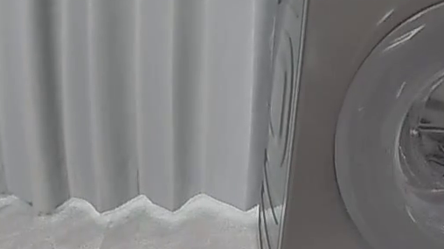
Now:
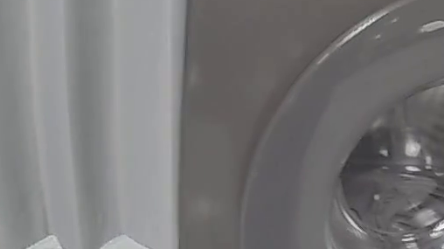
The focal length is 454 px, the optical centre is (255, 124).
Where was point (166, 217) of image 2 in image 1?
[244, 176]
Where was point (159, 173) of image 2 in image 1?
[239, 139]
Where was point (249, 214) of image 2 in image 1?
[341, 135]
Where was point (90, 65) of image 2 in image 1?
[187, 52]
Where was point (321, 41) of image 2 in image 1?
[386, 26]
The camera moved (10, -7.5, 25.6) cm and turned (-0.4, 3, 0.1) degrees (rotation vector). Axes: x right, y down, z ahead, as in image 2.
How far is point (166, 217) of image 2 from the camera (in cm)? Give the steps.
Match in image 1: (244, 176)
Lens distortion: small
With the camera's turn undone = (244, 176) rotated by (0.4, -3, -0.1) degrees = (220, 173)
Parallax in x = 220 - 166 = 54 px
Pixels from centre = 220 - 255 = -35 px
Depth = (focal length * move right - pixels from centre * move ahead) / parallax = (454 * 10 - (-35) * 25.6) / 54 = (4540 - (-896)) / 54 = 5436 / 54 = 100.7 cm
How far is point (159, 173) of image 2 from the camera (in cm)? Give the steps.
Match in image 1: (239, 139)
Lens distortion: small
With the camera's turn undone = (239, 139) rotated by (0.4, -3, -0.1) degrees = (215, 136)
Parallax in x = 215 - 159 = 56 px
Pixels from centre = 215 - 255 = -40 px
Depth = (focal length * move right - pixels from centre * move ahead) / parallax = (454 * 10 - (-40) * 25.6) / 56 = (4540 - (-1024)) / 56 = 5564 / 56 = 99.4 cm
